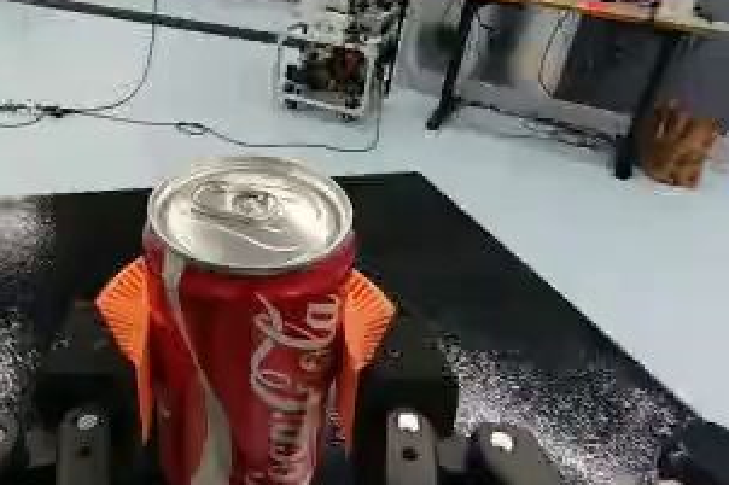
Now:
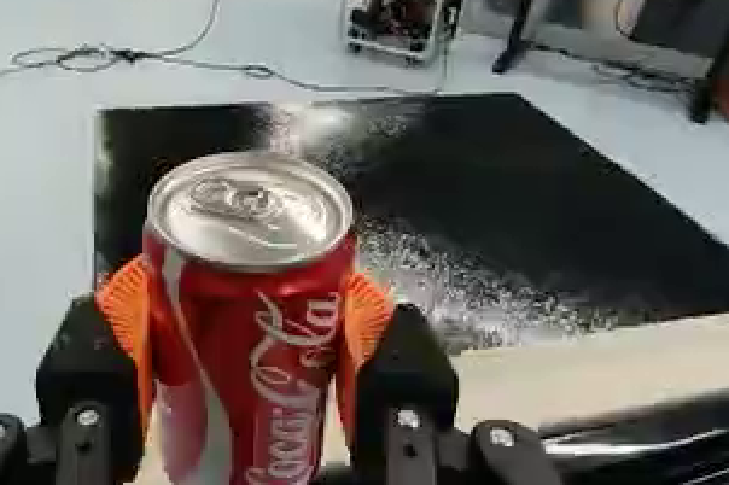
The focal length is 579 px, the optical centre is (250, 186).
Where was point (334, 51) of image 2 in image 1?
[269, 107]
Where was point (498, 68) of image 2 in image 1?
[431, 124]
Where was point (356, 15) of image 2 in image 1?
[290, 71]
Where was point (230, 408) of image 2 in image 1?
moved
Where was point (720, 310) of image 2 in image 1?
[644, 477]
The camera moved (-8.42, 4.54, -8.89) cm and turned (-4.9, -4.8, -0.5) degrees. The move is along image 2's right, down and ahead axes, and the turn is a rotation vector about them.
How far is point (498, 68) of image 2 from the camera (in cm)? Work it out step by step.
In image 1: (431, 124)
Lens distortion: small
With the camera's turn undone = (431, 124) rotated by (4.9, 4.8, 0.5) degrees = (489, 72)
Disparity in x = 489 − 498 = -9 px, too small to triangulate
Depth by eye ≈ 300.1 cm
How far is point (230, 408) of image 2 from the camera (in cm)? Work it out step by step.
In image 1: it moved, so can't triangulate
Depth by eye ≈ 16.3 cm
